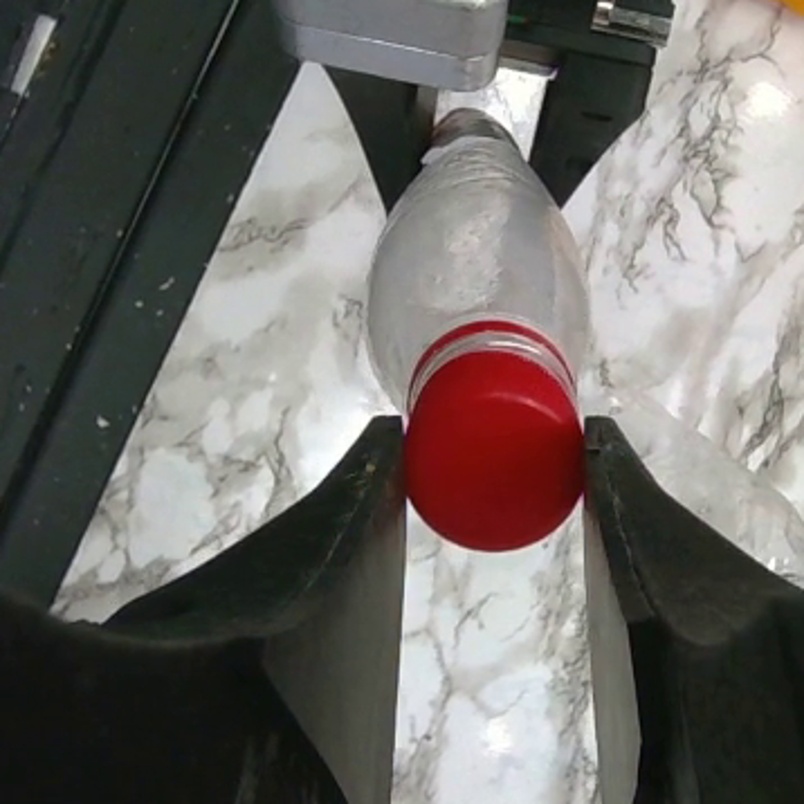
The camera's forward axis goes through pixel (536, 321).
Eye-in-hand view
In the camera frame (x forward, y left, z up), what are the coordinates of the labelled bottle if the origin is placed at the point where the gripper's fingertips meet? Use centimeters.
(1.6, 0.5, 1.8)
